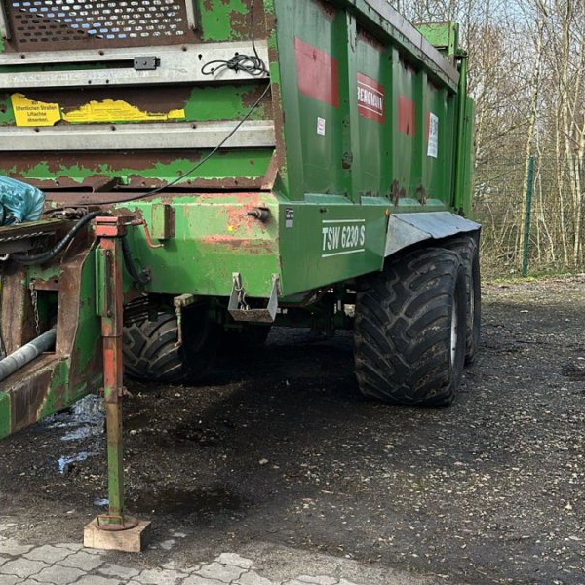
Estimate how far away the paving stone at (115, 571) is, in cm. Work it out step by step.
Edge pixels: (98, 568), (136, 577)
Physical size ≈ 14.6 cm
Size in the image = √((136 - 98)² + (577 - 568)²) = 39 px
Focal length ≈ 780 px
Depth = focal length × physical size / size in the image = 780 × 14.6 / 39 = 292.0 cm
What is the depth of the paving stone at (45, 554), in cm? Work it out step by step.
Edge pixels: (26, 554), (70, 553)
Physical size ≈ 17.7 cm
Size in the image = √((70 - 26)² + (554 - 553)²) = 44 px
Depth = focal length × physical size / size in the image = 780 × 17.7 / 44 = 313.8 cm
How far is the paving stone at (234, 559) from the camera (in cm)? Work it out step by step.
Edge pixels: (218, 556), (253, 564)
Physical size ≈ 14.0 cm
Size in the image = √((253 - 218)² + (564 - 556)²) = 36 px
Depth = focal length × physical size / size in the image = 780 × 14.0 / 36 = 303.3 cm
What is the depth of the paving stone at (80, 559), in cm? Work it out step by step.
Edge pixels: (53, 552), (101, 564)
Physical size ≈ 19.5 cm
Size in the image = √((101 - 53)² + (564 - 552)²) = 49 px
Depth = focal length × physical size / size in the image = 780 × 19.5 / 49 = 310.4 cm
